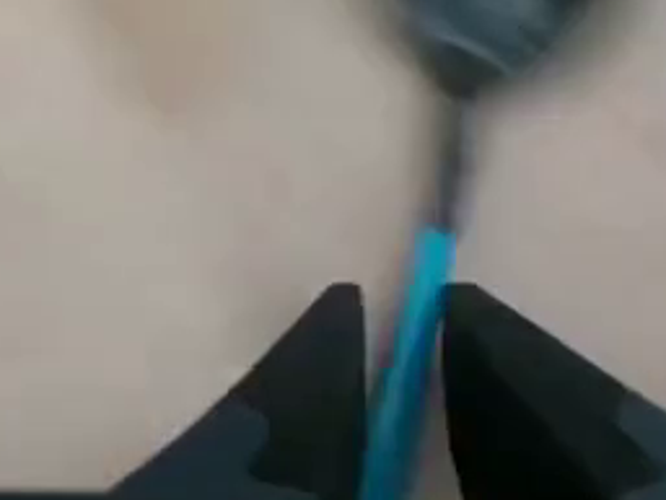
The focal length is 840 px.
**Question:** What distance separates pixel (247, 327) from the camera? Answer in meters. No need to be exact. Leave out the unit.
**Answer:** 0.10

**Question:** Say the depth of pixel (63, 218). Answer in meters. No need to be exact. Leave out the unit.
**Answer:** 0.10

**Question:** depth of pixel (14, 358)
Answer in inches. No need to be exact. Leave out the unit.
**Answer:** 4

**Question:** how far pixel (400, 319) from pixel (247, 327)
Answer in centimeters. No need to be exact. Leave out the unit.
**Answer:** 2

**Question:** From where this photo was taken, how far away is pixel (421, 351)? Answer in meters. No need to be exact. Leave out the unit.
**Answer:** 0.11

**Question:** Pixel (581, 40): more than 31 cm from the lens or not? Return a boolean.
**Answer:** false

